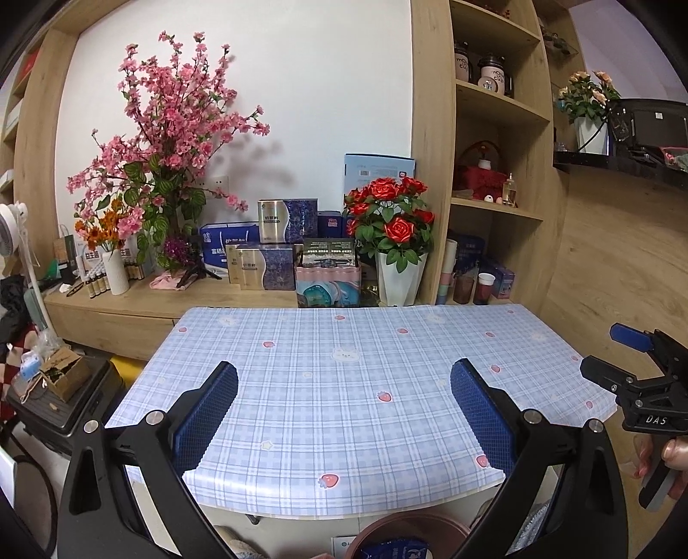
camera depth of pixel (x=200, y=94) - 29.4 inches
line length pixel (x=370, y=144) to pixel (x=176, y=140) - 29.2 inches
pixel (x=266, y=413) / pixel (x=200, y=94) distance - 45.0 inches
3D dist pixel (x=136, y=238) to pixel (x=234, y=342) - 29.9 inches
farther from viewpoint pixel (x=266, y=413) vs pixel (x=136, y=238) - Pixel (x=136, y=238)
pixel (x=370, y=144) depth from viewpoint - 37.8 inches
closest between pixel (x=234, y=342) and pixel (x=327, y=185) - Pixel (x=234, y=342)
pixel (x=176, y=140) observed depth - 26.3 inches
